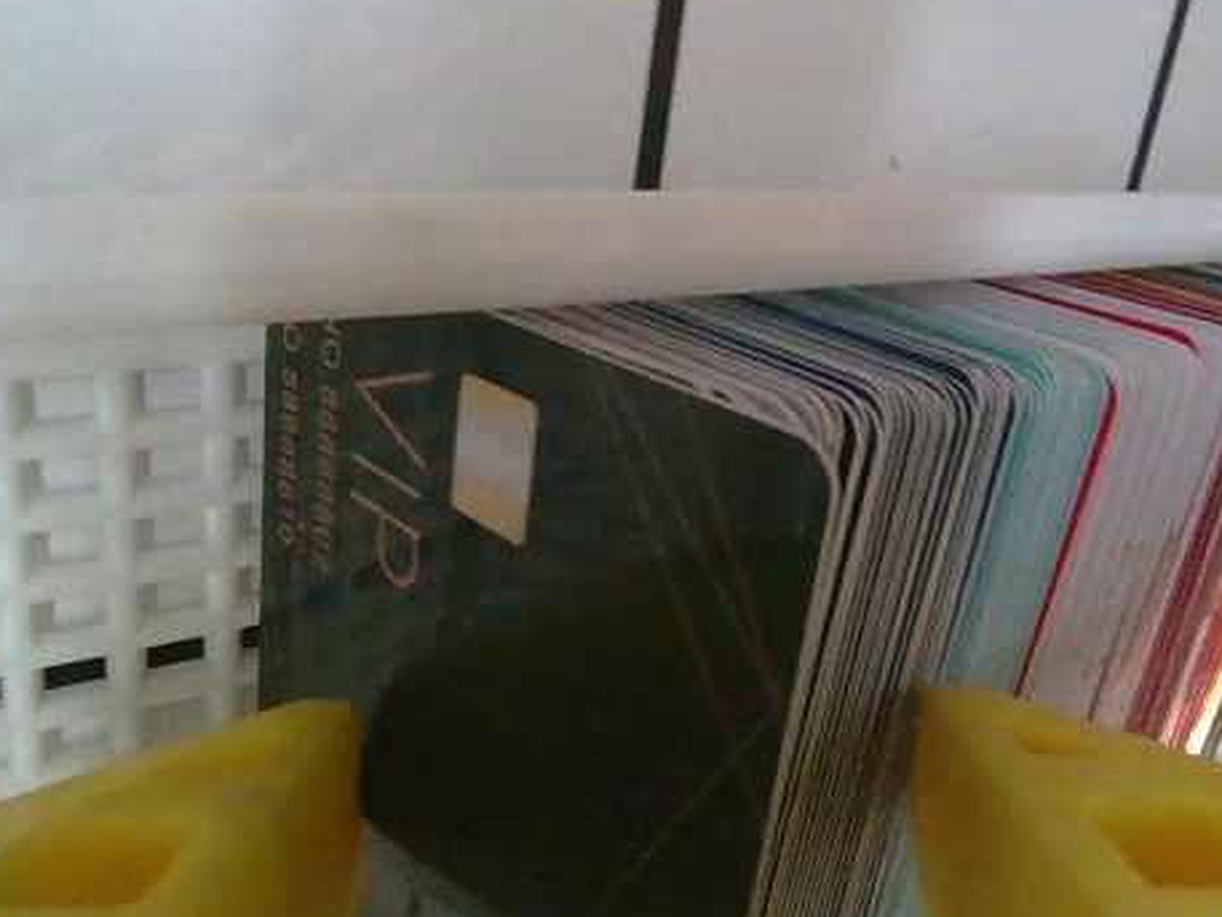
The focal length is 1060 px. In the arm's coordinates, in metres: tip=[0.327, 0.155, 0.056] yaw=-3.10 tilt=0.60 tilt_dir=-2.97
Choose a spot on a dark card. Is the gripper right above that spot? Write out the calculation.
Dark card: at (581, 696)
Where the gripper would land: (629, 748)
Error right in the image ≈ -0.008 m
Error up in the image ≈ 0.015 m
Image right, in the arm's axes = (cos(yaw), sin(yaw)) = (cos(-3.10), sin(-3.10)) = (-0.999, -0.042)
Image up, in the arm's axes = (-sin(yaw), cos(yaw)) = (0.042, -0.999)
Move = error right × image right + error up × image up = -0.008 × (-0.999, -0.042) + 0.015 × (0.042, -0.999) = (0.009, -0.015) m
Goal = tip + move = (0.327, 0.155) + (0.009, -0.015) = (0.336, 0.140) m
Length of the move = √(0.009² + (-0.015)²) = 0.017 m
Lined up (within 0.02 m)? 0.017 < 0.02, so yes
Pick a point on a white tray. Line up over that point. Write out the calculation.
White tray: at (20, 482)
Where the gripper would land: (629, 748)
Error right in the image ≈ -0.039 m
Error up in the image ≈ 0.021 m
Image right, in the arm's axes = (cos(yaw), sin(yaw)) = (cos(-3.10), sin(-3.10)) = (-0.999, -0.042)
Image up, in the arm's axes = (-sin(yaw), cos(yaw)) = (0.042, -0.999)
Move = error right × image right + error up × image up = -0.039 × (-0.999, -0.042) + 0.021 × (0.042, -0.999) = (0.040, -0.019) m
Goal = tip + move = (0.327, 0.155) + (0.040, -0.019) = (0.367, 0.136) m
Length of the move = √(0.040² + (-0.019)²) = 0.044 m
Lined up before moving (within 0.02 m)? 0.044 ≥ 0.02, so no
